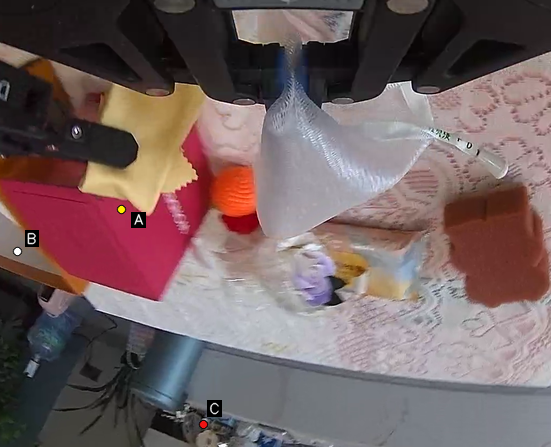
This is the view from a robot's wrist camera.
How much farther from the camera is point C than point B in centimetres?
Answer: I'd say 128.2 cm.
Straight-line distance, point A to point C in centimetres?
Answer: Looks like 181.2 cm.
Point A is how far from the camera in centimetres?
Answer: Maybe 24.1 cm.
